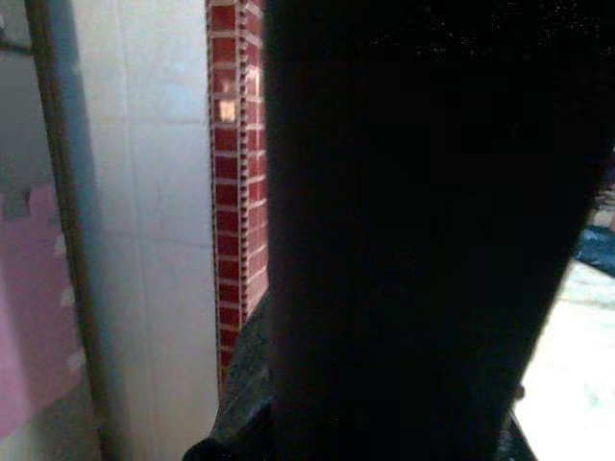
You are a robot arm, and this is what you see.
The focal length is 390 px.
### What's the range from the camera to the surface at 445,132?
approximately 6.3 cm

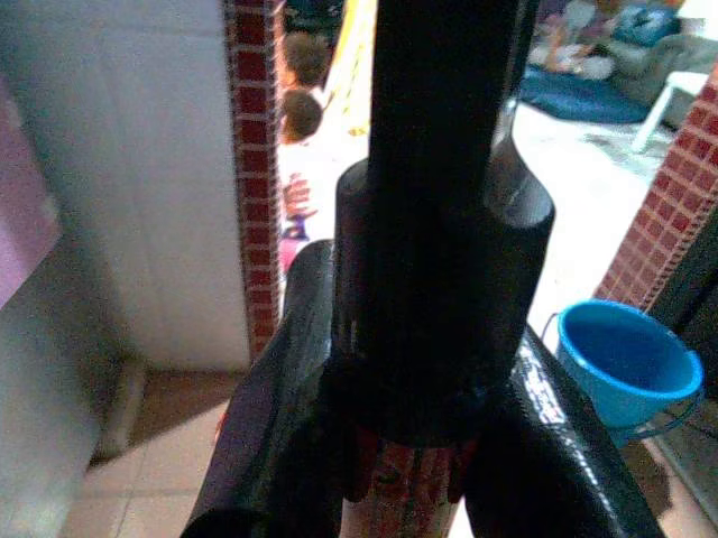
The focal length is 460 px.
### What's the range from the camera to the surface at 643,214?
approximately 114.2 cm

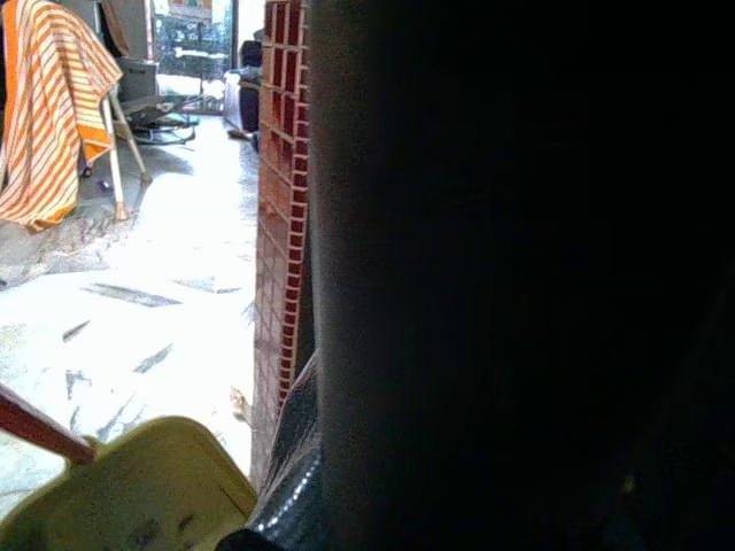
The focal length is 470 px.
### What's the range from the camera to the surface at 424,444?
approximately 6.5 cm

